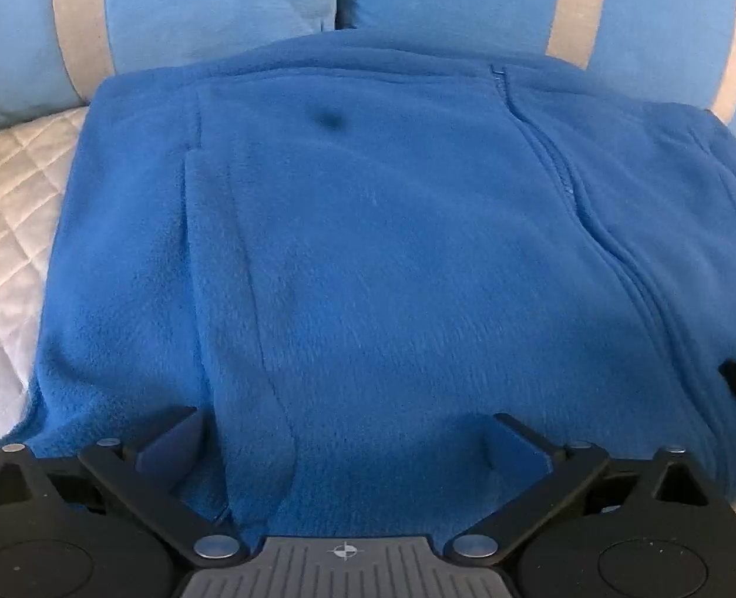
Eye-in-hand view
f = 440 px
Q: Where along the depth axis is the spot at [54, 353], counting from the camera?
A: Maybe 13.5 centimeters.
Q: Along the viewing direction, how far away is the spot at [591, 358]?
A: 15.3 centimeters, roughly.
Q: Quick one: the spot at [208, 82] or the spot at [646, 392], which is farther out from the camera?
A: I'd go with the spot at [208, 82].
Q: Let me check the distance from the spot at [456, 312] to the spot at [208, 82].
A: That's roughly 19.7 centimeters.
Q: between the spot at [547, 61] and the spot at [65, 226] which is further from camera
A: It's the spot at [547, 61].
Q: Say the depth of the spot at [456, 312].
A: Looks like 15.8 centimeters.
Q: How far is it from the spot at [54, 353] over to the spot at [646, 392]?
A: roughly 23.5 centimeters
